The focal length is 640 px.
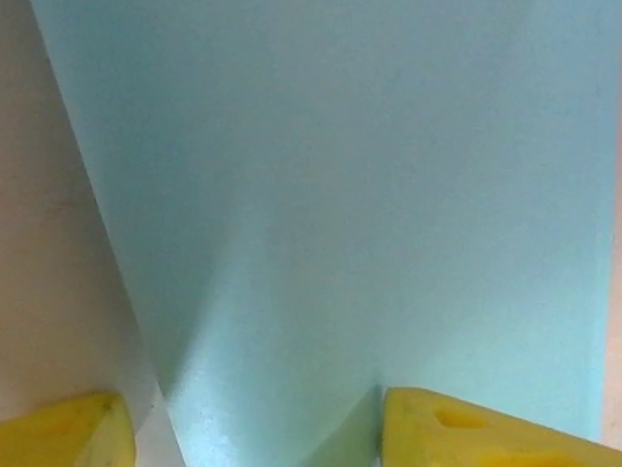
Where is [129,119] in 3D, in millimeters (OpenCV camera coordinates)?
(-21, -13, 73)

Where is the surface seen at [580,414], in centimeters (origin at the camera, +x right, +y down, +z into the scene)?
(5.9, 3.9, 15.0)

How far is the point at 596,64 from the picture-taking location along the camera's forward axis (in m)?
0.11

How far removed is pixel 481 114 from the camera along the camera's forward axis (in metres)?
0.10

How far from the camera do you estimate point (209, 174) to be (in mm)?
80

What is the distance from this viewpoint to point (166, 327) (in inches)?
3.38

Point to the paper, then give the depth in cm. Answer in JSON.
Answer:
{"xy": [370, 121], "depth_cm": 9.1}

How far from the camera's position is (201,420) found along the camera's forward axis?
0.10m

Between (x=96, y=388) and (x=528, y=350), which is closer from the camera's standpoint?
(x=96, y=388)

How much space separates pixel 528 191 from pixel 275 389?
5.4 cm

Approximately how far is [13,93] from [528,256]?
0.09m

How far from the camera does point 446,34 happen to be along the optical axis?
0.09 meters

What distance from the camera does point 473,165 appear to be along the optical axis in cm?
10.4

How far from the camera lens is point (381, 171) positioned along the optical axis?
9.5cm

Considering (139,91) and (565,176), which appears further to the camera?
(565,176)

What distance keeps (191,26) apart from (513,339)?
8.6 cm

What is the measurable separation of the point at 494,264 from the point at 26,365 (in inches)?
3.04

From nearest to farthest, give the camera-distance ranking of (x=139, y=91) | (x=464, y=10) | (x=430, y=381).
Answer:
1. (x=139, y=91)
2. (x=464, y=10)
3. (x=430, y=381)
